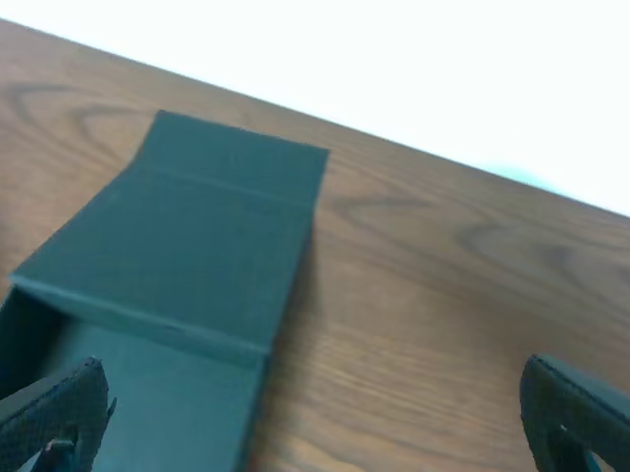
Question: So how far away from us is the spot at (185,46) in this picture?
Answer: 48.3 cm.

Question: How far back from the lens is the spot at (408,337)?
Answer: 39.4 cm.

Question: Of the spot at (29,39) and the spot at (21,186), which sits deeper in the scene?
Answer: The spot at (29,39).

